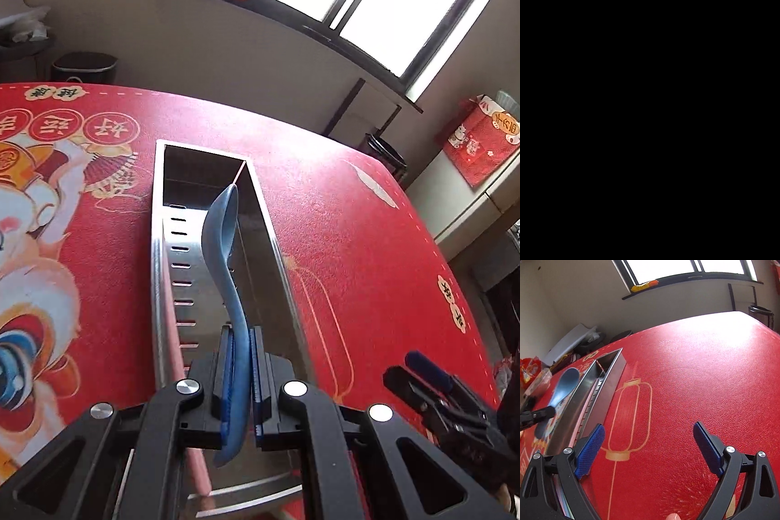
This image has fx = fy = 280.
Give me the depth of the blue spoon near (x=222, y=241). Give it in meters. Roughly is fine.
0.15 m from the camera.
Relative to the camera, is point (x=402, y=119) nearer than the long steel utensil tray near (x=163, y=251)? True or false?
False.
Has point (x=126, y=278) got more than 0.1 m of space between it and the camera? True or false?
True.
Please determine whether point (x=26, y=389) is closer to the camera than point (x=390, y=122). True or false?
True.
